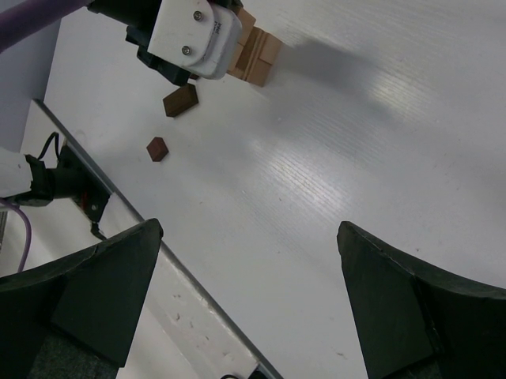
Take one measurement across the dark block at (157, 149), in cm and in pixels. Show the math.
Physical size ~ 3.5 cm
Edge pixels: (152, 139), (162, 159)
Apparent size = sqrt((162 - 152)**2 + (159 - 139)**2) = 22 px
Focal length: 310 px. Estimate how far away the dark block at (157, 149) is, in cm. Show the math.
Distance = focal length * physical size / apparent size = 310 * 3.5 / 22 = 49.3 cm
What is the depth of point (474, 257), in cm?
28.0
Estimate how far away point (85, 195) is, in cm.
63.5
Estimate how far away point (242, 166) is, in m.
0.423
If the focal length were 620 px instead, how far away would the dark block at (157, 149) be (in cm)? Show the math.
Distance = focal length * physical size / apparent size = 620 * 3.5 / 22 = 98.6 cm
